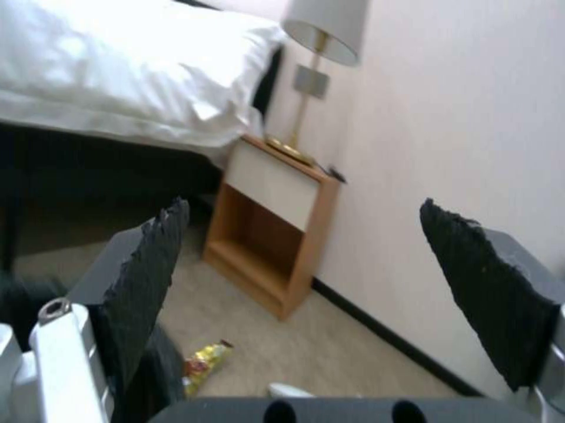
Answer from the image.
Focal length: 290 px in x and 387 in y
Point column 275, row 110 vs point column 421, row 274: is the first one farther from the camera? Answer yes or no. yes
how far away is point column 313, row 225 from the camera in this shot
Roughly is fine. Around 106 cm.
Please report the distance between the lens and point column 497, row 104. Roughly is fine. Estimated at 110 cm.
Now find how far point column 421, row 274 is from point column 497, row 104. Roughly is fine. I'd say 58 cm.
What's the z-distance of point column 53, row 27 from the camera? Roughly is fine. Around 56 cm.
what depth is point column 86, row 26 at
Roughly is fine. Approximately 61 cm.
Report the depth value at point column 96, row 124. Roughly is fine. Approximately 67 cm.
